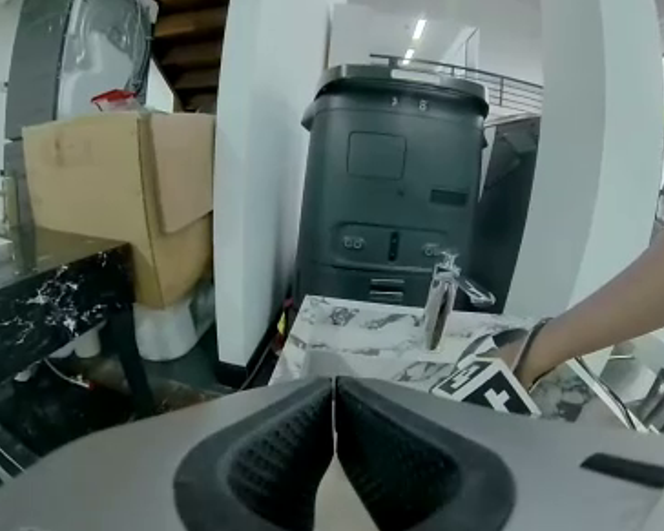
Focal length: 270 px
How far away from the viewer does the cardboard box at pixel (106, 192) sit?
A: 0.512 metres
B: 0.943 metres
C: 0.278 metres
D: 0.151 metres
A
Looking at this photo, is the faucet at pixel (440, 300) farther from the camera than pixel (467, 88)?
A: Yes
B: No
B
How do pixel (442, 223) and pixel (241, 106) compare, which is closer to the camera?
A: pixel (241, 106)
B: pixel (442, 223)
A
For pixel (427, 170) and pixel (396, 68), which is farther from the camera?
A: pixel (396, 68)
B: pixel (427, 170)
B
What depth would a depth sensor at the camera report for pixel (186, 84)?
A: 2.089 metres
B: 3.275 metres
A
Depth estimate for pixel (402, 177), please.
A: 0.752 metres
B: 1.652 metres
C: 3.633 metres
A
